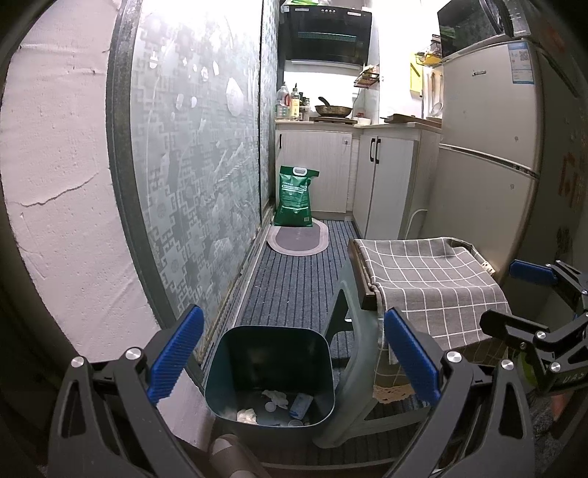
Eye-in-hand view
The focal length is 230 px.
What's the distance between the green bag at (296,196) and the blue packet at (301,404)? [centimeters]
The real-world distance between the green bag at (296,196) and the blue packet at (301,404) is approximately 126.5 cm.
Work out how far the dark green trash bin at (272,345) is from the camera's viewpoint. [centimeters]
The dark green trash bin at (272,345) lies at roughly 47.0 cm from the camera.
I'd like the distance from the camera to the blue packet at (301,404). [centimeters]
From the lens, the blue packet at (301,404) is about 47.9 cm away.
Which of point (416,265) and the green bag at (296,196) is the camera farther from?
Between point (416,265) and the green bag at (296,196), the greater distance from the camera belongs to the green bag at (296,196).
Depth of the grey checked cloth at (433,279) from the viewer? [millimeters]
The range from the camera to the grey checked cloth at (433,279) is 334 mm.
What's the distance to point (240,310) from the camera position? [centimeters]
The range from the camera to point (240,310) is 82.4 cm.
